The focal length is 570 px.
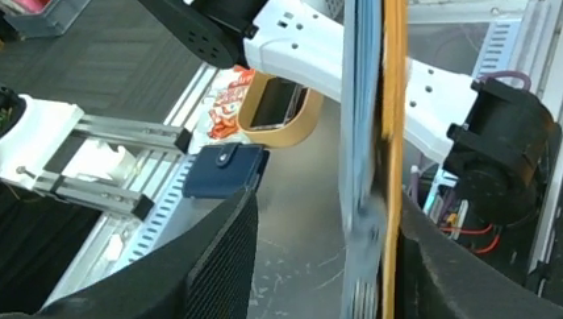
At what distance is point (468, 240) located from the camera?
530 millimetres

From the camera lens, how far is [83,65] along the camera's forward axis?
301.9cm

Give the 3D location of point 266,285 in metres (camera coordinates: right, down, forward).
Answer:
(-0.014, 0.134, 0.622)

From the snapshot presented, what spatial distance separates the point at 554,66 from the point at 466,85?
0.23 m

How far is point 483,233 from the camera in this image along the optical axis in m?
0.52

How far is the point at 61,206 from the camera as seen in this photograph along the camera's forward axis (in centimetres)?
99.7

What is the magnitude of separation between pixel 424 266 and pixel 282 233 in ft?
1.85

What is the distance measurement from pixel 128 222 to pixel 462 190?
489 mm

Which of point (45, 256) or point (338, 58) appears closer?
point (338, 58)

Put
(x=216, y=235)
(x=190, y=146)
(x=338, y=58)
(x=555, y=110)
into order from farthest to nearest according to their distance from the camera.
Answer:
(x=190, y=146)
(x=555, y=110)
(x=338, y=58)
(x=216, y=235)

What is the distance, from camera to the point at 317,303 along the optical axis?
57.8 centimetres

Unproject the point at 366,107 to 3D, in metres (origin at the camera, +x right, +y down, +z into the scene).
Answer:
(0.017, -0.010, 0.112)

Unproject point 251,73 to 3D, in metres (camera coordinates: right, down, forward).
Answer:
(-0.041, -0.127, 0.831)

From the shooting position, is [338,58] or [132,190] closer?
[338,58]

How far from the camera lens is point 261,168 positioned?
0.71 m

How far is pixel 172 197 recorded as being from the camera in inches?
30.68

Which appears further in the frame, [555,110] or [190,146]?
[190,146]

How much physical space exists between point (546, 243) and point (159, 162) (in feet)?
1.77

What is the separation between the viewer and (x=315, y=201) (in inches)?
25.86

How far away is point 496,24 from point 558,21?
0.07 m

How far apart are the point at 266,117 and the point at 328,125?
0.09m

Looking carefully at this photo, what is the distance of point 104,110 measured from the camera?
2.64 m

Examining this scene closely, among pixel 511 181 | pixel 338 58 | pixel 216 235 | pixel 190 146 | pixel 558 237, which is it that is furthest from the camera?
pixel 190 146
